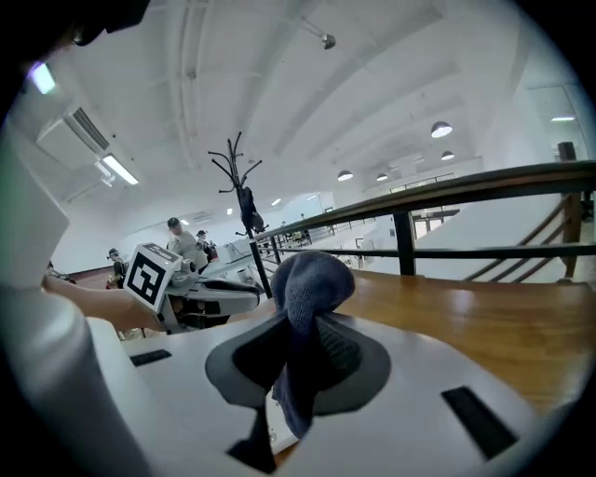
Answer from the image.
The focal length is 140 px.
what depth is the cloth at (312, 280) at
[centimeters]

about 9.7 cm

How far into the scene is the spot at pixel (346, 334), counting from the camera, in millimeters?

about 65 mm

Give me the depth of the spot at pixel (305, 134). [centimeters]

about 415.8 cm

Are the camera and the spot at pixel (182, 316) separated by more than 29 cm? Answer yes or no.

no

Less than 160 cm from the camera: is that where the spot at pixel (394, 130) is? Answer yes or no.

no

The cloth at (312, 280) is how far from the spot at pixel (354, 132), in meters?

about 6.095 m

